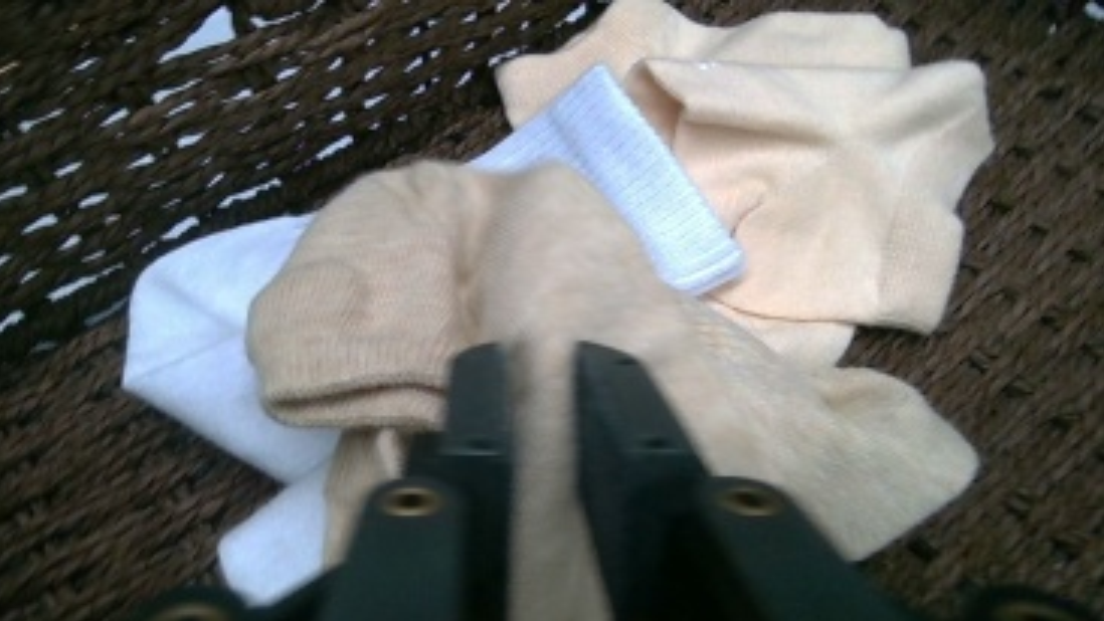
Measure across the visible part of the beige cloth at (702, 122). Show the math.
Real size ≈ 12.6 cm
Edges: (559, 51), (958, 250)
Size in pixels = √((958 − 559)² + (250 − 51)²) = 446 px
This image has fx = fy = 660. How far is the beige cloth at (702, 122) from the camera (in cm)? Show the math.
Distance from the camera = focal length × real size / size in pixels = 660 × 12.6 / 446 = 18.6 cm
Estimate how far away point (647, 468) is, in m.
0.074
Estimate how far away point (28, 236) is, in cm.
15.7
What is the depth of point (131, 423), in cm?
16.5
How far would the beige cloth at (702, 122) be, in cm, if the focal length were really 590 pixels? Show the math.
Distance from the camera = focal length × real size / size in pixels = 590 × 12.6 / 446 = 16.7 cm
